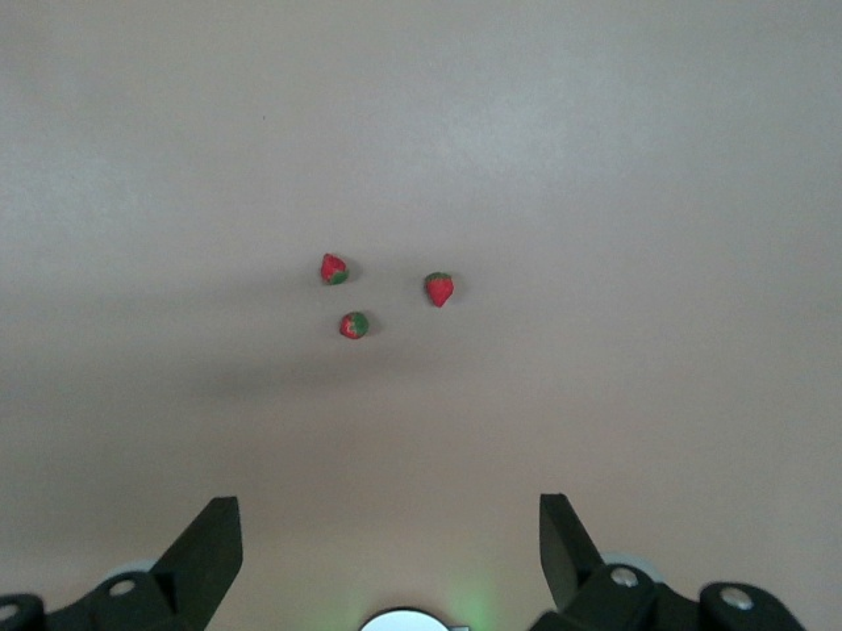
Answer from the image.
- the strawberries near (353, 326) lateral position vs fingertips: 7 centimeters left.
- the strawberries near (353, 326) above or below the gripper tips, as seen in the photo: Above.
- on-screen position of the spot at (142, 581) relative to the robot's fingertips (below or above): Below.
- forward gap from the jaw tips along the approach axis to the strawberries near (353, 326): 44 centimeters.
